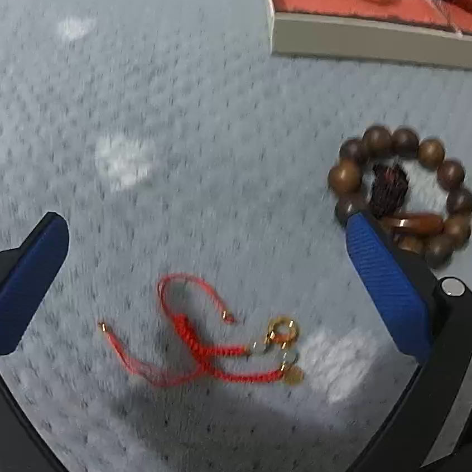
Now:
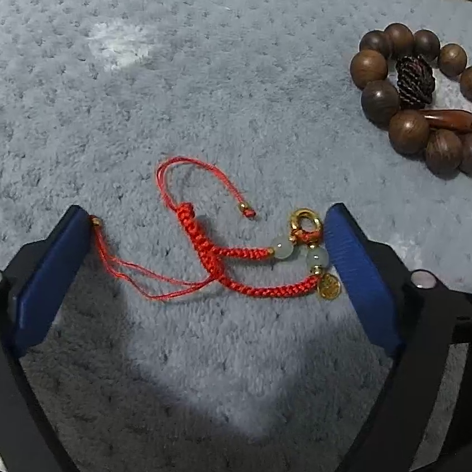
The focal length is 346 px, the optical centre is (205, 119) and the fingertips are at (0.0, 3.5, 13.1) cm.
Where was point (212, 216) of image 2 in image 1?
[201, 320]
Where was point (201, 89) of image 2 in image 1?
[193, 210]
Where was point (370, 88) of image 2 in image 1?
[343, 200]
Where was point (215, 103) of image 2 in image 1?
[205, 223]
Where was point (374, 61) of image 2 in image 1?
[348, 174]
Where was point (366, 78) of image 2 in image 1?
[341, 189]
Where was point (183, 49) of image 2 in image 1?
[178, 168]
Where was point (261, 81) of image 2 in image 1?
[246, 199]
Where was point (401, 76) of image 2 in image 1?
[375, 185]
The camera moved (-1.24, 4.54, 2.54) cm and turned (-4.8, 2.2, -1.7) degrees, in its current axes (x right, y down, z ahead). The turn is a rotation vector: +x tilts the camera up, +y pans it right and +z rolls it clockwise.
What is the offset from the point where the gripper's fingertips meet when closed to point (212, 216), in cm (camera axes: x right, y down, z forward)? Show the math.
In image 1: (201, 320)
Lens distortion: too large to triangulate
Depth ≈ 11.9 cm
Right of the camera = (x - centre x) × depth / focal length = (212 - 205) × 11.9 / 346 = 0.2 cm
Down from the camera = (y - centre y) × depth / focal length = (216 - 119) × 11.9 / 346 = 3.3 cm
Offset = (right, down, depth) - fingertips = (0.2, 3.3, 11.9) - (0.0, 3.5, 13.1) = (0.2, -0.2, -1.2) cm
Between the fingers? yes
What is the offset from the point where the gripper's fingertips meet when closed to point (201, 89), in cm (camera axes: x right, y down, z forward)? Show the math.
In image 1: (193, 210)
Lens distortion: small
Without the rotation = (193, 210) rotated by (4.8, -2.2, 1.7) degrees = (178, 179)
Parallax in y = 179 - 89 = 90 px
Pixels from centre = 179 - 119 = 60 px
Depth = (focal length × move down - pixels from centre × move ahead) / parallax = (346 × 4.54 - 60 × 2.54) / 90 = (1570.84 - 152.4) / 90 = 1418.44 / 90 = 15.8 cm
Right of the camera = (x - centre x) × depth / focal length = (201 - 205) × 15.8 / 346 = -0.2 cm
Down from the camera = (y - centre y) × depth / focal length = (89 - 119) × 15.8 / 346 = -1.4 cm
Offset = (right, down, depth) - fingertips = (-0.2, -1.4, 15.8) - (0.0, 3.5, 13.1) = (-0.2, -4.9, 2.7) cm
Between the fingers? no
